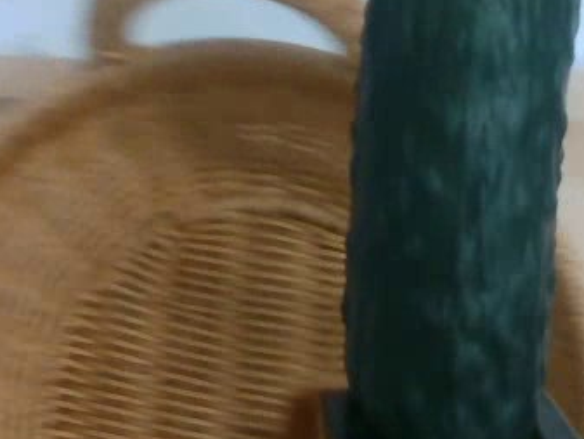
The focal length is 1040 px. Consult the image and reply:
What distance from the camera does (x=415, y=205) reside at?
0.485 feet

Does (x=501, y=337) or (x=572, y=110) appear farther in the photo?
(x=572, y=110)

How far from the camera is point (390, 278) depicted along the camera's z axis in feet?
0.493

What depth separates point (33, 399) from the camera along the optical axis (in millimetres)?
412

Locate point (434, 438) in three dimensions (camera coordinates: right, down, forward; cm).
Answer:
(2.0, 3.1, 14.9)

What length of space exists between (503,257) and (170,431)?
295mm

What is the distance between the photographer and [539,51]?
147 millimetres

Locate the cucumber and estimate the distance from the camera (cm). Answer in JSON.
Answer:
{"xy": [463, 226], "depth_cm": 14.6}

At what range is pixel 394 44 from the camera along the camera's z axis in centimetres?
15.0

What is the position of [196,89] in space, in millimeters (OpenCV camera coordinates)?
(-36, -49, 400)

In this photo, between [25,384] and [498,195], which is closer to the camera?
[498,195]

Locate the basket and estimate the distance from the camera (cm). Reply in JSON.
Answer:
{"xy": [106, 415], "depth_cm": 42.1}

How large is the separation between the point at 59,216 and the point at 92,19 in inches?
3.25

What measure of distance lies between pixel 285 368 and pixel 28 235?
0.114 meters

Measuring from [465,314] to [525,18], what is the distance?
41 millimetres

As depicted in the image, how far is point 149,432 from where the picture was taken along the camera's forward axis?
0.421 metres

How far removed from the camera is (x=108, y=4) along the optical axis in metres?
0.361

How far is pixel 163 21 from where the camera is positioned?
45.5cm
